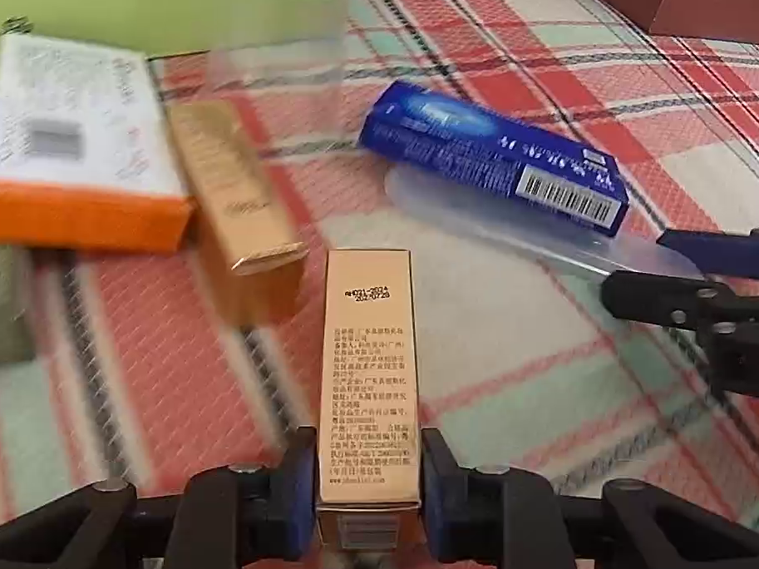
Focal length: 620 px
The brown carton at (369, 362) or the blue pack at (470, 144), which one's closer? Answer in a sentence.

When the blue pack at (470, 144) and the brown carton at (369, 362) are compared by distance to the camera, the closer is the brown carton.

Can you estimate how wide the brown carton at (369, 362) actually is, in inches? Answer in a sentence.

For the brown carton at (369, 362), the width is 0.9 in.

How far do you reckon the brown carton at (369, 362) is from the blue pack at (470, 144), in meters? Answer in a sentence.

The Euclidean distance from the brown carton at (369, 362) to the blue pack at (470, 144) measures 0.120 m.

